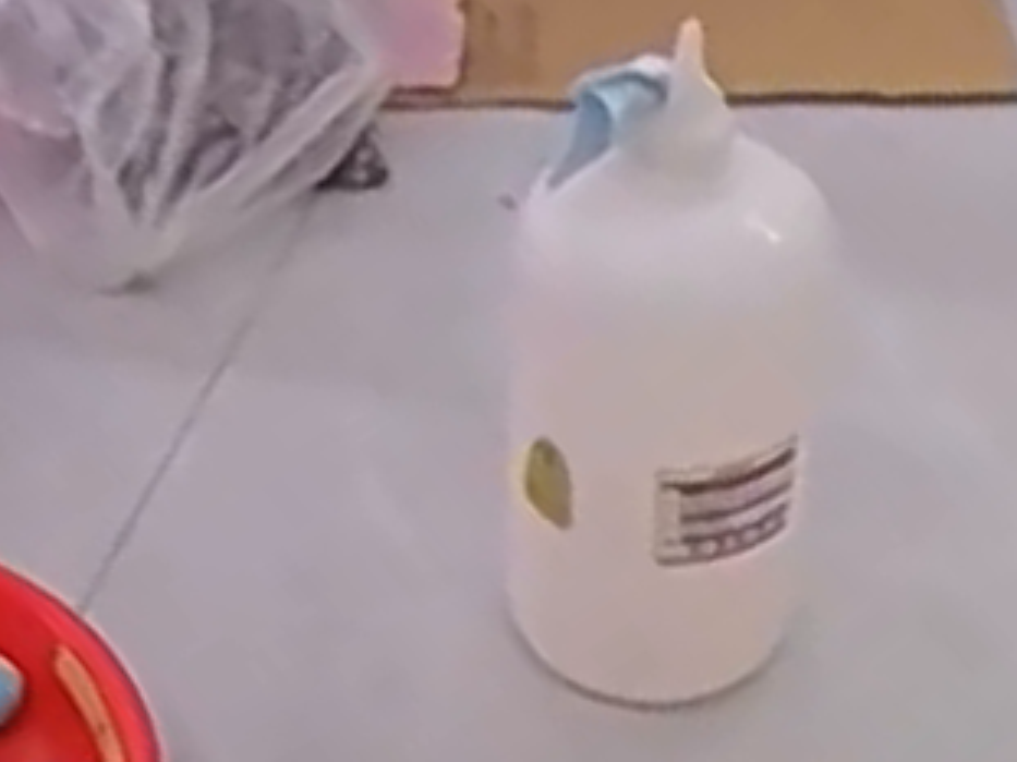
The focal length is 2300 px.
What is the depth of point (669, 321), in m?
0.665
